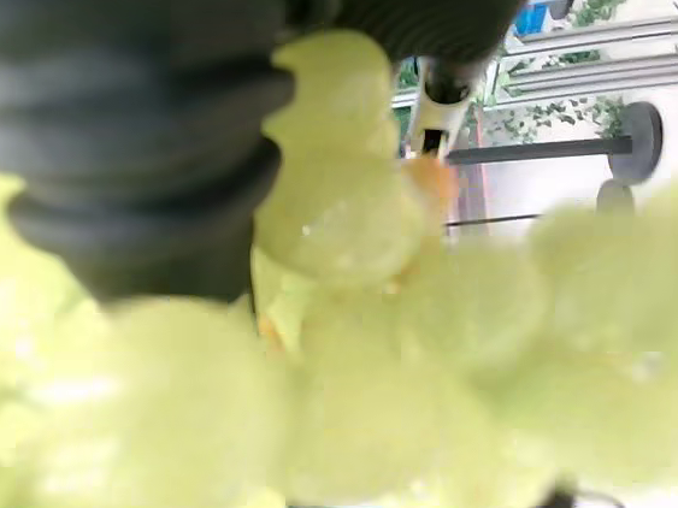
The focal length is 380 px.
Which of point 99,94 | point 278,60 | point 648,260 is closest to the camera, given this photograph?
point 99,94

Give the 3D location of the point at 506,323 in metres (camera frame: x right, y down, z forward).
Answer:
(0.039, 0.016, 0.092)

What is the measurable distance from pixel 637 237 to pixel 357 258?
69 millimetres

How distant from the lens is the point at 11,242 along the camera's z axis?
0.059 metres

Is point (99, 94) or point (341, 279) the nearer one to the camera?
point (99, 94)

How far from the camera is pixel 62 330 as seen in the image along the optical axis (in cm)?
5.9

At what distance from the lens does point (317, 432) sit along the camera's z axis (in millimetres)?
72

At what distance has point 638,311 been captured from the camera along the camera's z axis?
94 mm

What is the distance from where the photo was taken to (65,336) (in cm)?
5.8

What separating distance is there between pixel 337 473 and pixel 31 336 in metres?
0.062

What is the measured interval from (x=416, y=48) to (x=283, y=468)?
8.1 centimetres

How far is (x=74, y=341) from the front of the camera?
0.057 metres

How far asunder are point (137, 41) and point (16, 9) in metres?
0.012

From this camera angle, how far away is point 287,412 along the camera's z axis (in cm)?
6.4

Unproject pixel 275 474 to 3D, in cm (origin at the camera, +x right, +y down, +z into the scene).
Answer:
(-1.1, 3.8, 6.3)

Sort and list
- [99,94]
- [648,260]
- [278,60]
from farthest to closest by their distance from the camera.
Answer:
[648,260] → [278,60] → [99,94]

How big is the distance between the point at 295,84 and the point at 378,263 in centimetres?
3.3

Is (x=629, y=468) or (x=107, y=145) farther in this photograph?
(x=629, y=468)

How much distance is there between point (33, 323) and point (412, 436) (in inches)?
3.08

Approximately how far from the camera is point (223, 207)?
51mm

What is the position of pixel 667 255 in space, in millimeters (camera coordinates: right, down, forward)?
(74, 1, 93)

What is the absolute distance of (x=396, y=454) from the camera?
83 mm
